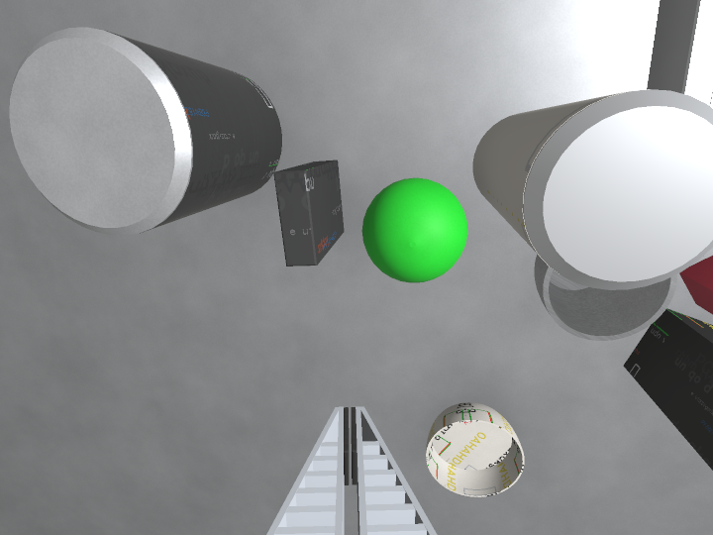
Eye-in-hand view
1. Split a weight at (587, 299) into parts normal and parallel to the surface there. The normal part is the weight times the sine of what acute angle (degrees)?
roughly 18 degrees
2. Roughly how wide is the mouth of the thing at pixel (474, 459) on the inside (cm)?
roughly 6.1cm
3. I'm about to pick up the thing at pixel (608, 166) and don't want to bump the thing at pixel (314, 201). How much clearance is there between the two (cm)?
roughly 7.8cm
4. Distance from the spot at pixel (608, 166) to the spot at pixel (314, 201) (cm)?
roughly 12.1cm
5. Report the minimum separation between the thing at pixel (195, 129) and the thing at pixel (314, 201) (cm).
roughly 1.9cm
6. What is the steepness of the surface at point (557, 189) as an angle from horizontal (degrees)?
roughly 0 degrees
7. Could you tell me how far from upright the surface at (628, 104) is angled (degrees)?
roughly 46 degrees
